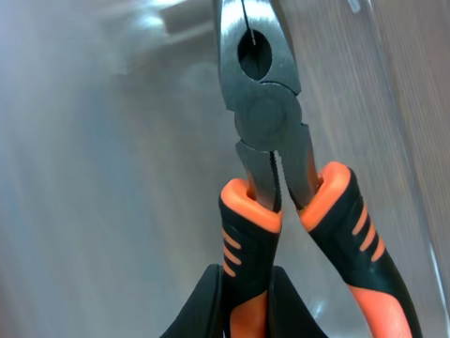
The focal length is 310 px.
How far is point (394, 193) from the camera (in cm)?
18.9
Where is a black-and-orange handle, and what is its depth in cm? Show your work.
Position in the image: (250, 222)
Opposite edges: (223, 258), (273, 258)
Span in the image = 273 - 223 = 50 px
Actual span: about 1.2 cm
Distance from the camera = focal length * actual span / span in the image = 310 * 1.2 / 50 = 7.4 cm
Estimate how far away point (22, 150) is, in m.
0.169
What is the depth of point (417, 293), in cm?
19.3
